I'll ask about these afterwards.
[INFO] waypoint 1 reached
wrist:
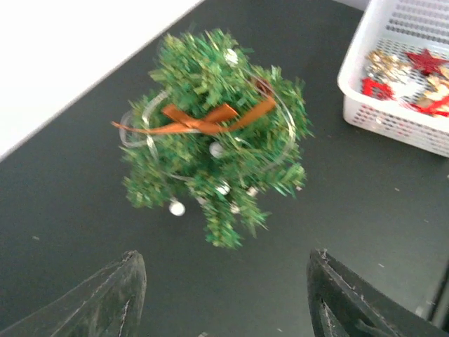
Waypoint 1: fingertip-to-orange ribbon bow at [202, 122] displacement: left: 2.3 cm, up: 0.6 cm, forward: 15.8 cm
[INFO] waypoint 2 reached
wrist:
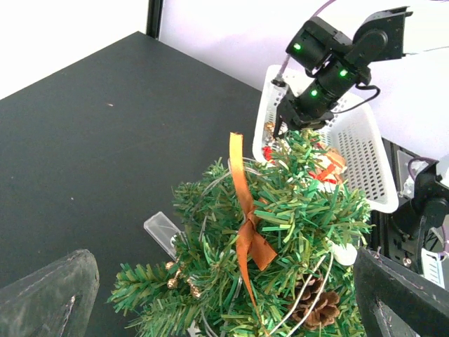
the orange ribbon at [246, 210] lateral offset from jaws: right: 1.3 cm
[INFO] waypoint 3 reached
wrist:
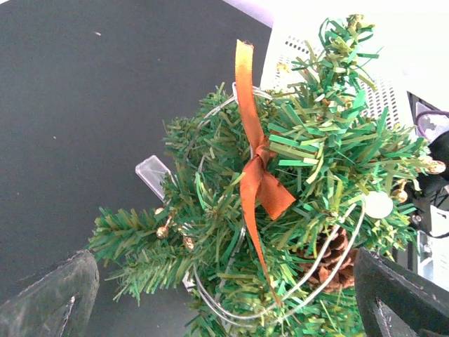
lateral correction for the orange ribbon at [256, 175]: right
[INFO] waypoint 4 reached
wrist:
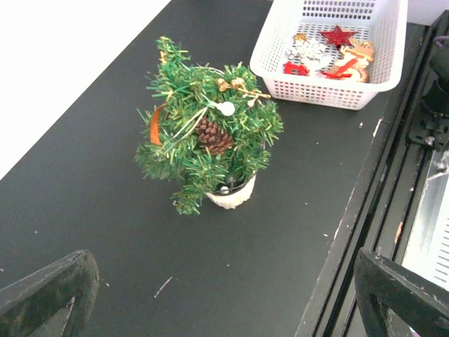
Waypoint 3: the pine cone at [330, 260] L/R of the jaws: right
